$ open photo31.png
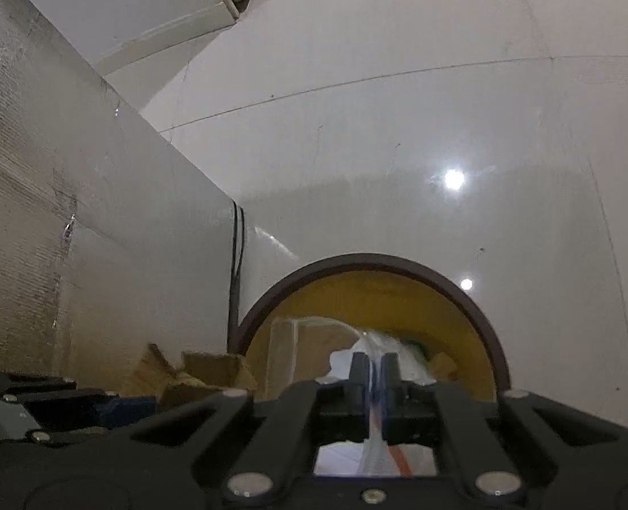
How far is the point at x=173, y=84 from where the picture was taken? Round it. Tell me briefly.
Maybe 38 in.
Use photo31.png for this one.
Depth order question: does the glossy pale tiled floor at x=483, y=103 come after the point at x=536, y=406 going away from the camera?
Yes
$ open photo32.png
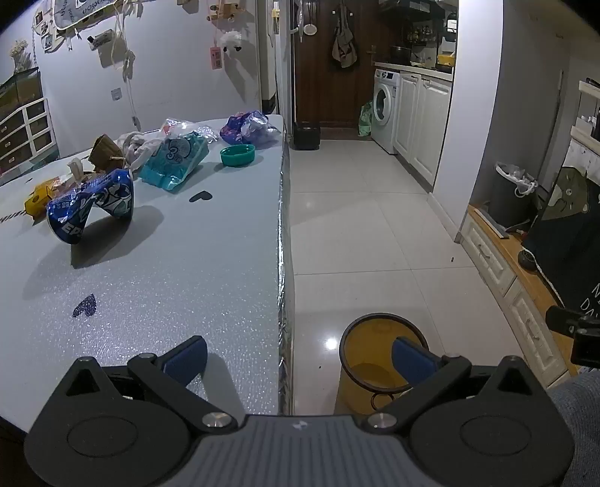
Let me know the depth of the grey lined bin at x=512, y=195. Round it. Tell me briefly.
Estimated at 40 in.
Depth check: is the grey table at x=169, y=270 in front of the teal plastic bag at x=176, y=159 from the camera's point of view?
Yes
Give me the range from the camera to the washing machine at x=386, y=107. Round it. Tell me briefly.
Estimated at 88 in.
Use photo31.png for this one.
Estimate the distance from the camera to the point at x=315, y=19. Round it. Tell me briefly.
Roughly 34 in.
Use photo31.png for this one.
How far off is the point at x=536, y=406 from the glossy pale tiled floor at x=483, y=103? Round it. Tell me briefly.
roughly 28 in
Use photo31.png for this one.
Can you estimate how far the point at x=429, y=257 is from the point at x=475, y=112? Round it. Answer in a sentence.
It comes to 11 in.
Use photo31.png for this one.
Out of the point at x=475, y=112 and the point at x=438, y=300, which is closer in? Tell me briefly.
The point at x=438, y=300, it seems.
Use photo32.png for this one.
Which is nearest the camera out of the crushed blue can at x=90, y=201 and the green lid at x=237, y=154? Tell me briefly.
the crushed blue can
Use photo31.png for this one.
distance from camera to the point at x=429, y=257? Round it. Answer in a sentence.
That's 24 in.
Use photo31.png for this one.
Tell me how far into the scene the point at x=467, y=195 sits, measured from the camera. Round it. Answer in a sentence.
It's roughly 25 in from the lens.
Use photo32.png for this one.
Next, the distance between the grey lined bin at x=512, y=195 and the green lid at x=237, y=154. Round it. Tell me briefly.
Roughly 52 in in a straight line.
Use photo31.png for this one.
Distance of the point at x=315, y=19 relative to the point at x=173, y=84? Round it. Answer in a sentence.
The distance is about 15 in.
